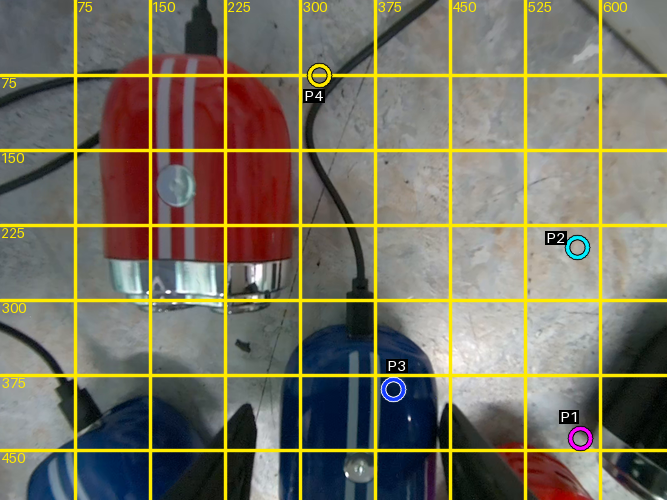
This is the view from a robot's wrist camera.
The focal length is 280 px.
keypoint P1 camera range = 4.5 inches
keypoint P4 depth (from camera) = 4.1 inches
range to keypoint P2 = 4.2 inches
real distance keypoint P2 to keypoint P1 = 3.1 inches
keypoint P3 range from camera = 3.3 inches
